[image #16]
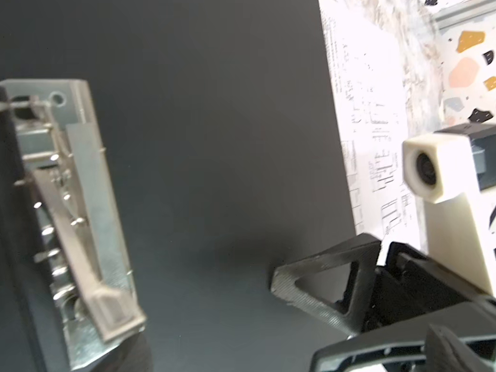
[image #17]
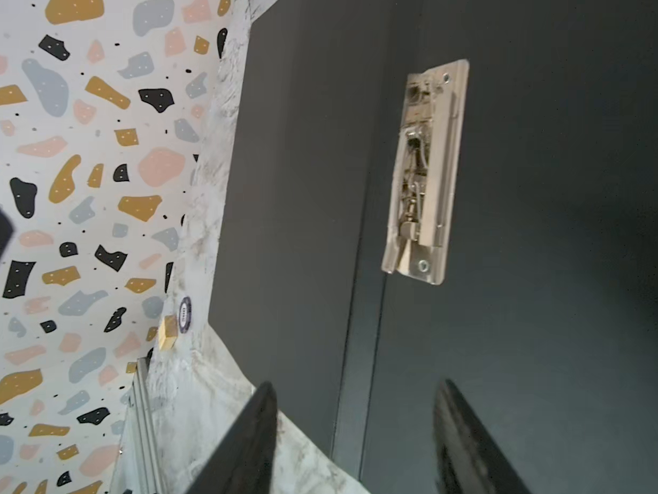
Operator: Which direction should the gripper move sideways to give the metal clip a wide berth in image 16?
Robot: right
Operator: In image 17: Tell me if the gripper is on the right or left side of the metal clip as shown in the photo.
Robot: left
